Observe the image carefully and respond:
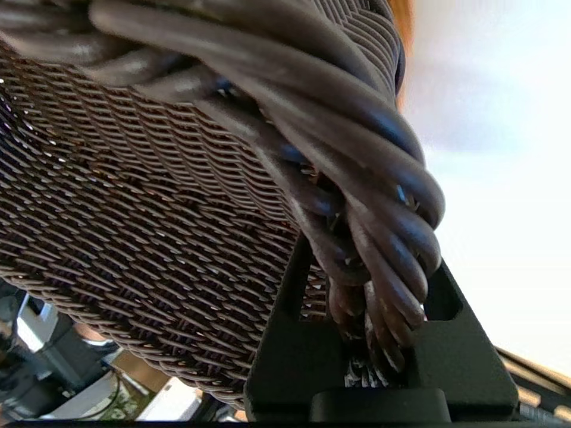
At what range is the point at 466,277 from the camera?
367 millimetres

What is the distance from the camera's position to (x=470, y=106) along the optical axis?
0.281 metres

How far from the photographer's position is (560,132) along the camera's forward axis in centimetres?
25.8

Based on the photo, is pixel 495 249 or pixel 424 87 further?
pixel 495 249

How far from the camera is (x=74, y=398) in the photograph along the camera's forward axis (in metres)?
0.645

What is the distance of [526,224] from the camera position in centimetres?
30.8

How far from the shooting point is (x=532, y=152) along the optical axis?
0.902 ft

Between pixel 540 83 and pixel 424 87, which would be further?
pixel 424 87

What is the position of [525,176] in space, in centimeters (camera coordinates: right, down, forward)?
(19.0, -2.9, 28.7)

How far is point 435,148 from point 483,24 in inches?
3.85

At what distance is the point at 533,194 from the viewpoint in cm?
29.1

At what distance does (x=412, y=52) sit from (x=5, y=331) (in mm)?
604

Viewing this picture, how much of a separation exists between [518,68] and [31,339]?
0.661 metres

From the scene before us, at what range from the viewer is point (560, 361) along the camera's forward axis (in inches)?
14.28

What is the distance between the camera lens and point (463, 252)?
1.159ft

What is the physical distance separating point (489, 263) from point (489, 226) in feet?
0.138

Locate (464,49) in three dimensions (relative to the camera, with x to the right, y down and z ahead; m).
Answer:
(0.128, -0.118, 0.263)

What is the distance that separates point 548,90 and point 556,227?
0.378 ft

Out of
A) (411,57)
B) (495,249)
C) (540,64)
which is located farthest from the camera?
(495,249)

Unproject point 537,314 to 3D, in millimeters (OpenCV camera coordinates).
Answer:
(244, 97, 347)

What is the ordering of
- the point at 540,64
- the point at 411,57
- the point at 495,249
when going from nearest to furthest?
1. the point at 540,64
2. the point at 411,57
3. the point at 495,249

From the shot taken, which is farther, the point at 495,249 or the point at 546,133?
the point at 495,249

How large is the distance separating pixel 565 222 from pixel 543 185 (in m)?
0.037
